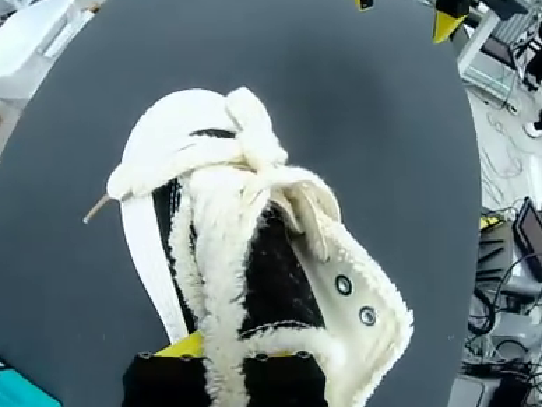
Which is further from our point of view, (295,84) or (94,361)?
(295,84)

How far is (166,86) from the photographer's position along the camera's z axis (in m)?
0.35

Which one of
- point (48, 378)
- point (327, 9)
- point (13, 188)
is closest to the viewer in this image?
point (48, 378)

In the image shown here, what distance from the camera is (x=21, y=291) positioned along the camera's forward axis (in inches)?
10.07

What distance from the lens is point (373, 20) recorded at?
1.389 ft

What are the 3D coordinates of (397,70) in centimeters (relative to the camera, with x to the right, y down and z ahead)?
(19.4, -19.7, 38.1)

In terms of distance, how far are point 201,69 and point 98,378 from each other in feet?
1.32

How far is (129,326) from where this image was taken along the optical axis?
256 millimetres

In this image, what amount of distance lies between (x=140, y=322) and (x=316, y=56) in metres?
0.40

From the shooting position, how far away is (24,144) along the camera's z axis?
1.064 ft

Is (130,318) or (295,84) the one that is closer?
(130,318)

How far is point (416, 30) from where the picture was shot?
428mm

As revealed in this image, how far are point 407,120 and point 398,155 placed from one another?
6.0cm

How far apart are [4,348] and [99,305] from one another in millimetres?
179

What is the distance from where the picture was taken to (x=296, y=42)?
1.272ft

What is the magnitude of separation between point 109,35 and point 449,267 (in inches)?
24.02

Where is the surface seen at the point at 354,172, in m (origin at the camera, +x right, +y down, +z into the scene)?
(0.093, -0.035, 0.321)

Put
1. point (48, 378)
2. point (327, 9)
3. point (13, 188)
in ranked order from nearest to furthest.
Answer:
point (48, 378) → point (13, 188) → point (327, 9)

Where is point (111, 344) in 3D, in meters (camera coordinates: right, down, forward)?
(-0.162, 0.147, 0.248)

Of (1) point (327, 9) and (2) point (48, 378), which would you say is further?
(1) point (327, 9)

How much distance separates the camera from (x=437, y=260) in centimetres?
29.2

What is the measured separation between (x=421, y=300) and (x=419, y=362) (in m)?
0.07

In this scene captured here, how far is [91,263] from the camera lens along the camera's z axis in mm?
274
